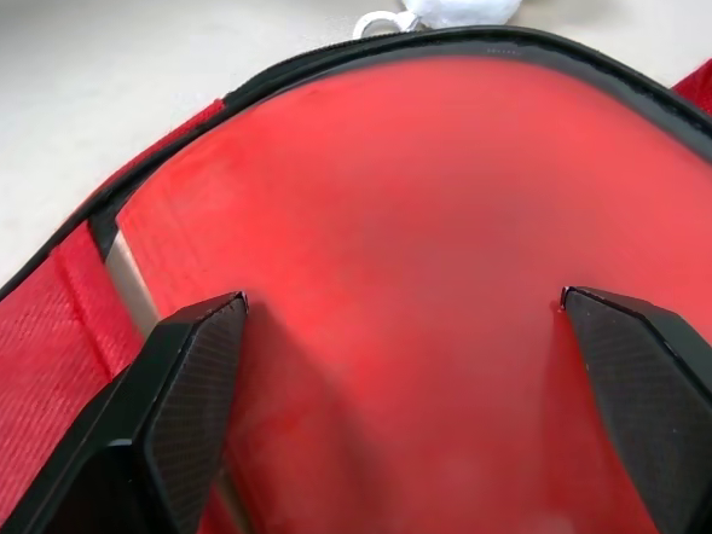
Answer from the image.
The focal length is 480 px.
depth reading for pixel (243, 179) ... 117 millimetres
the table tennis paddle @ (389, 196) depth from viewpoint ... 114 millimetres
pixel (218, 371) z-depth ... 81 millimetres
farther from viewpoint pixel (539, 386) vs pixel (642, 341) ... Pixel (539, 386)
